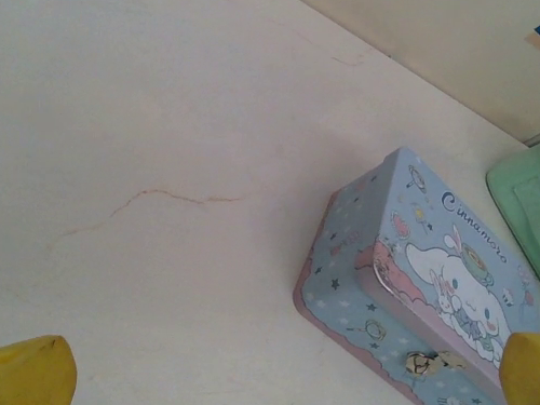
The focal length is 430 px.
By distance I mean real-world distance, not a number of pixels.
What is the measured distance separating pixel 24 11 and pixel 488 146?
2.007 feet

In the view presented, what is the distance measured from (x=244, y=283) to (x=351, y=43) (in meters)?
0.35

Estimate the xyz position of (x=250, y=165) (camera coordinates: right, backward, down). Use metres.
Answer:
(-0.015, -0.318, -0.028)

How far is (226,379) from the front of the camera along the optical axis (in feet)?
0.78

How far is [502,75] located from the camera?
2.091ft

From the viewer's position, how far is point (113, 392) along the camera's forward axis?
0.20 metres

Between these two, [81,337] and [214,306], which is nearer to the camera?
[81,337]

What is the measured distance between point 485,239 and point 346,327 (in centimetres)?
13.9

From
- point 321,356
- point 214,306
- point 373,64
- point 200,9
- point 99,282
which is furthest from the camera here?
point 373,64

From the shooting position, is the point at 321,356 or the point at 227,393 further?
the point at 321,356

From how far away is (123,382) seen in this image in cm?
20.7

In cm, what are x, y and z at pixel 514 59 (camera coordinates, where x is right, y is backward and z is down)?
(36.3, -61.3, -21.1)

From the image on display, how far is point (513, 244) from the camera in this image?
53.8 cm

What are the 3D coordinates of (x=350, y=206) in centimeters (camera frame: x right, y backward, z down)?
(5.9, -31.1, 0.3)

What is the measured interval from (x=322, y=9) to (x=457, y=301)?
0.40 meters

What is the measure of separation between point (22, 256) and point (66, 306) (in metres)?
0.03

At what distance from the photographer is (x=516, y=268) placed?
1.113 feet

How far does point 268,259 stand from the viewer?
0.29 meters

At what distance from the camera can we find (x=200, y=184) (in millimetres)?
284

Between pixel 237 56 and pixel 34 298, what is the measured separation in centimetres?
25.0

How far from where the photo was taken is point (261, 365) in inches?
9.99

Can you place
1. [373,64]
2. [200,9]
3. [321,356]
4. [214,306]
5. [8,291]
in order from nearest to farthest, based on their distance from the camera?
[8,291], [214,306], [321,356], [200,9], [373,64]
